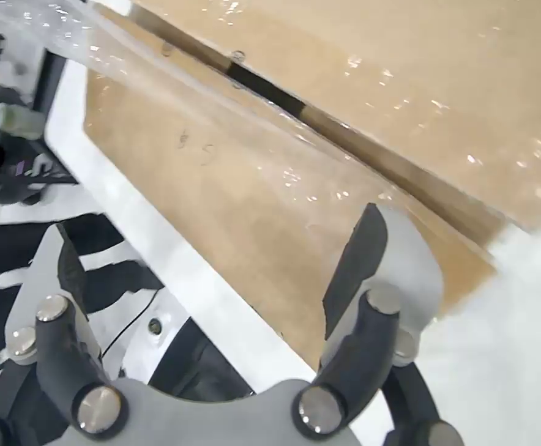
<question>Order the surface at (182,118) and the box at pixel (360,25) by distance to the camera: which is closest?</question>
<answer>The box at pixel (360,25)</answer>
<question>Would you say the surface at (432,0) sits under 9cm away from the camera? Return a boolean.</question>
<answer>False</answer>
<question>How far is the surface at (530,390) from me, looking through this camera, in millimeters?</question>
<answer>291mm</answer>
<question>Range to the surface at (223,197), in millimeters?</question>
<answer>201mm</answer>
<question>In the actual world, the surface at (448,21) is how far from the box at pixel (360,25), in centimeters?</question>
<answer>4.1cm</answer>
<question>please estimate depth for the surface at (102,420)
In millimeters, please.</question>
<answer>59mm</answer>
